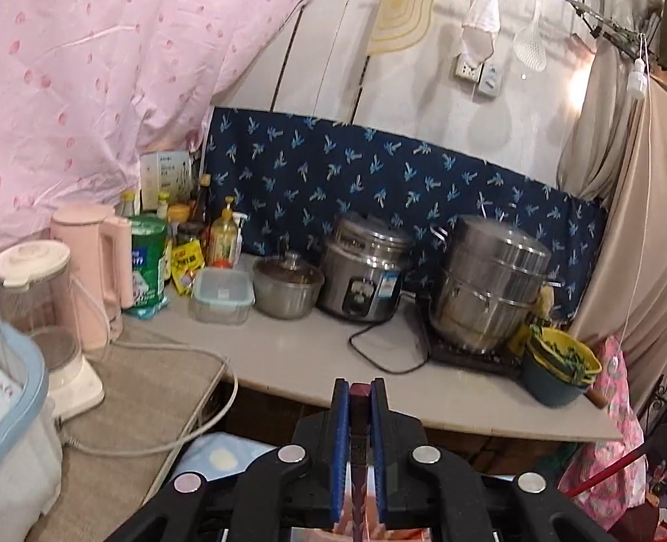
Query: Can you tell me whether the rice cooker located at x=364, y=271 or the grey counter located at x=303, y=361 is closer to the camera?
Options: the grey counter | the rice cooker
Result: the grey counter
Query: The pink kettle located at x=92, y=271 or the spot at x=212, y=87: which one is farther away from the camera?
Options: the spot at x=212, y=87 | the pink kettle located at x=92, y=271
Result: the spot at x=212, y=87
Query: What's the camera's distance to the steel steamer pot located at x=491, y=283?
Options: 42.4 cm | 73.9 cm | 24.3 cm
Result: 73.9 cm
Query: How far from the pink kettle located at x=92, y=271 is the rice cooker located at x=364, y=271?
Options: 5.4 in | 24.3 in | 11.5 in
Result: 24.3 in
